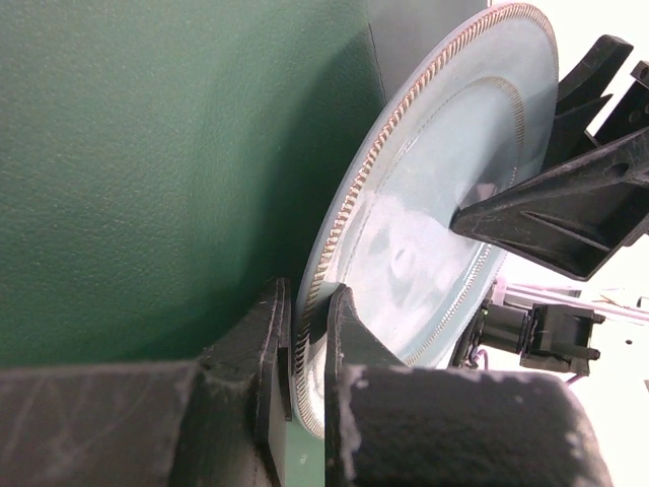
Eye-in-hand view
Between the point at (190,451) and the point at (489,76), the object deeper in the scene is the point at (489,76).
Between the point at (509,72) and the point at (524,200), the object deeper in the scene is the point at (524,200).
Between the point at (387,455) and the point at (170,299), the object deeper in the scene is the point at (170,299).
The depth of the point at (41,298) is 7.9 centimetres.
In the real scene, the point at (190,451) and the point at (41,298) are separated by 6.5 centimetres, point to point.
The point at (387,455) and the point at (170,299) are 8.9 centimetres apart.
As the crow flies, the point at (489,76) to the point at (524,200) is 7.5 centimetres.
